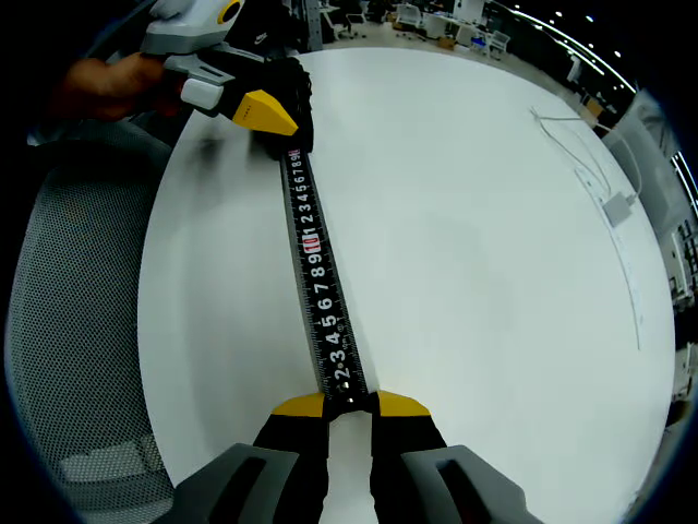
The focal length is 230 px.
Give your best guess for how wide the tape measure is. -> ~23 millimetres.
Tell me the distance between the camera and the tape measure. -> ~119 millimetres.
